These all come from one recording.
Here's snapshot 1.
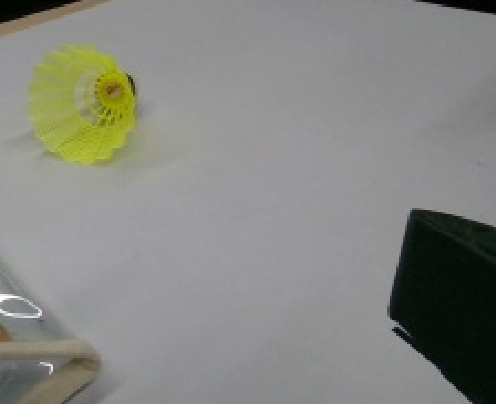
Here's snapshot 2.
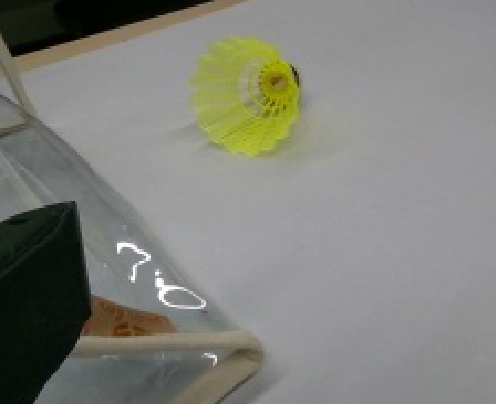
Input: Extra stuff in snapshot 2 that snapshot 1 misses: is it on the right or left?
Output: Left
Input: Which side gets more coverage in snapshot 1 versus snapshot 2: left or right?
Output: Right
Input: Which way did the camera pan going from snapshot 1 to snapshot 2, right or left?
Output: Left
